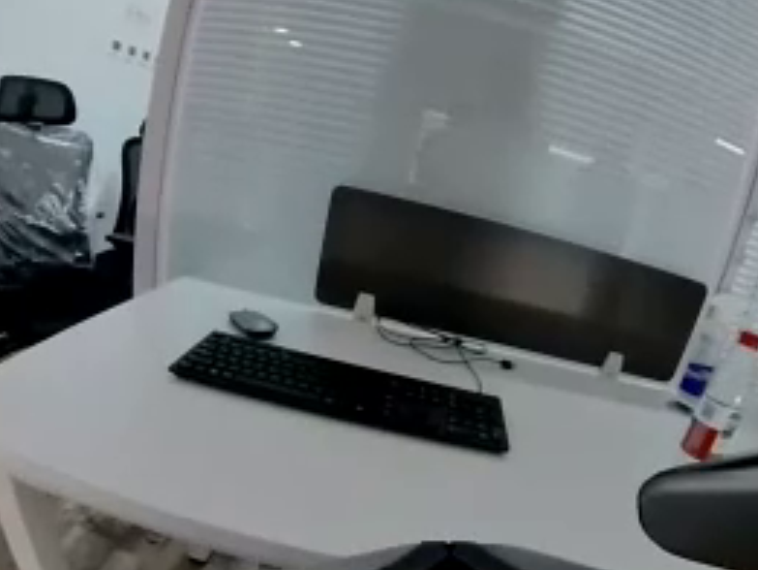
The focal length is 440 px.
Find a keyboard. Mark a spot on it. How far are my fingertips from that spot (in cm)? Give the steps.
Where the fingertips would meet: at (475, 535), depth ≈ 11.0 cm
Keyboard: at (338, 388), depth ≈ 56.5 cm
Ahead = object depth − fingertip depth = 56.5 − 11.0 = 45.5 cm
Right of the fingertips ≈ -14.9 cm
Down from the fingertips ≈ 1.9 cm
Distance = √(ahead² + right² + down²) = √(45.5² + (-14.9)² + 1.9²) = 47.9 cm
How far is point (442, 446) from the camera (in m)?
0.528
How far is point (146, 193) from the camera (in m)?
0.801
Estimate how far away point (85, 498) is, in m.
0.320
